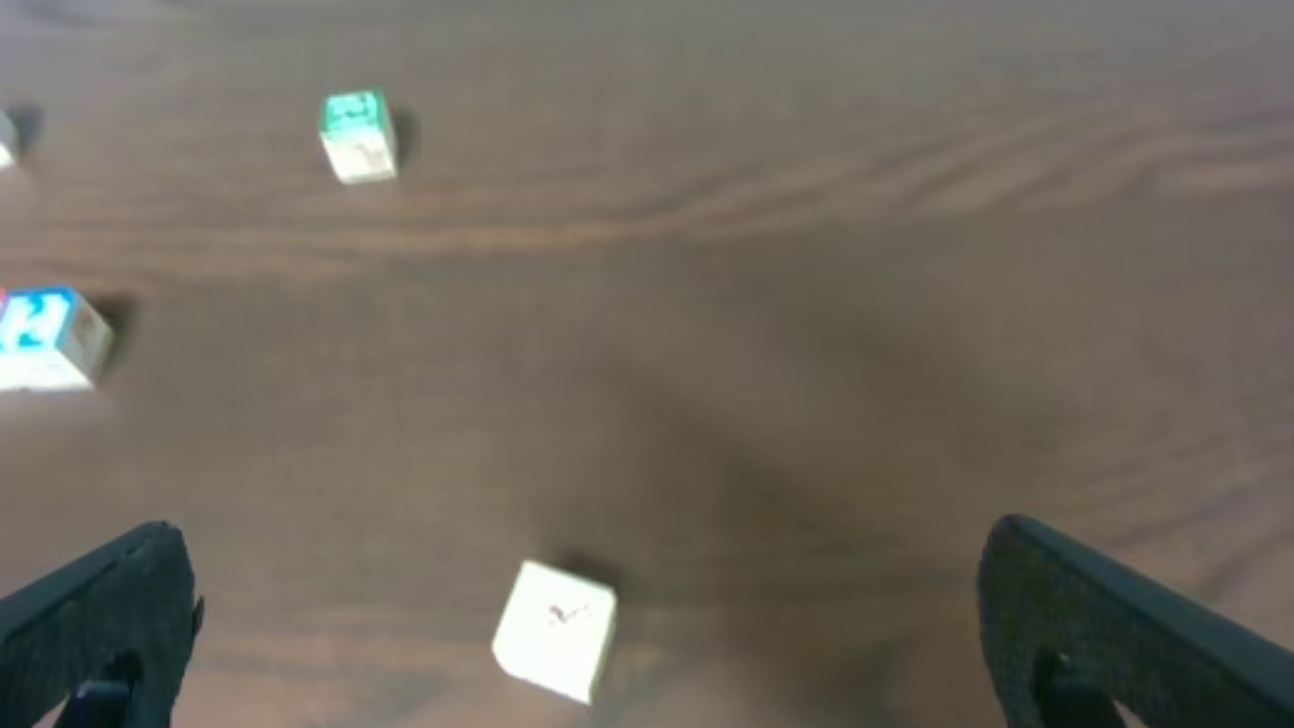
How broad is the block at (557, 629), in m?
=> 0.034m
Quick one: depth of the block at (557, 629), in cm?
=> It's about 25.0cm away.
